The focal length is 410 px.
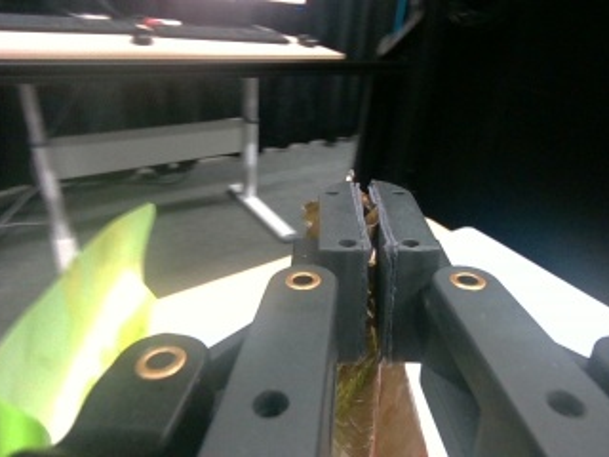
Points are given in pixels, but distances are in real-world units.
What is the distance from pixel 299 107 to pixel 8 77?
5.701ft

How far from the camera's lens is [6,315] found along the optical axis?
1.263 m

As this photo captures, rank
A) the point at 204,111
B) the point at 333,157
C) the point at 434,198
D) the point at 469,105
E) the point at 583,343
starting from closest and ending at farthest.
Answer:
the point at 583,343 < the point at 469,105 < the point at 434,198 < the point at 204,111 < the point at 333,157

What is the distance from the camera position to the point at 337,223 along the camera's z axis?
3.61 inches

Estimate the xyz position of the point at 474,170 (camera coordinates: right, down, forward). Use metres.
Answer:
(0.551, -0.188, 1.296)

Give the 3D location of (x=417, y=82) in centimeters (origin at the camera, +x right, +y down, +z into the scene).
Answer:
(36.3, -46.5, 129.4)

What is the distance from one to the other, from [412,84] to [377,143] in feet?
0.747

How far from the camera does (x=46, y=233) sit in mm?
1620

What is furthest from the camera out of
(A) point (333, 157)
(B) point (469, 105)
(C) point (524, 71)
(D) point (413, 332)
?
(A) point (333, 157)

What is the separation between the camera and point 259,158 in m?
2.395

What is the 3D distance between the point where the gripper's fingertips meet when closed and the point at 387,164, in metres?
1.431

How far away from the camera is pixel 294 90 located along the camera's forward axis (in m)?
2.332

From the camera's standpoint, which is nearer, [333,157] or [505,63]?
[505,63]

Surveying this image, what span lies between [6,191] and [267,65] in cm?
135.0

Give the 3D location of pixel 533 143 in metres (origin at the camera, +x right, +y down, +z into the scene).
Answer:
(0.630, -0.233, 1.086)

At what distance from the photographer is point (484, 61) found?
1204 millimetres

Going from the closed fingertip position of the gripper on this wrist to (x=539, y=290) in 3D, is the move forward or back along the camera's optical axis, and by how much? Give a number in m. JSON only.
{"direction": "forward", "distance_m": 0.365}

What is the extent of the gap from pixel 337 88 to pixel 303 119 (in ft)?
0.930

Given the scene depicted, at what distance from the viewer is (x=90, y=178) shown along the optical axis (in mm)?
1970

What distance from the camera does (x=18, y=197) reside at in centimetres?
175.1

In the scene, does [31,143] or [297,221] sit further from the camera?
[297,221]

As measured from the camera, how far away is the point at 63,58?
873mm

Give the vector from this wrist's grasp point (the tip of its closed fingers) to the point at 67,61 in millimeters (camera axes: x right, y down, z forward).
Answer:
(-491, -336, 750)

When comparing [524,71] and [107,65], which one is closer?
[107,65]

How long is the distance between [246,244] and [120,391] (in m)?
1.639

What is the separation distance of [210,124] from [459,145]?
1.000 m

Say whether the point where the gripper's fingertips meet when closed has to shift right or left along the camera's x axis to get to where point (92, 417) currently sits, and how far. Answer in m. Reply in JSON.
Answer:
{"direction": "left", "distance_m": 0.044}
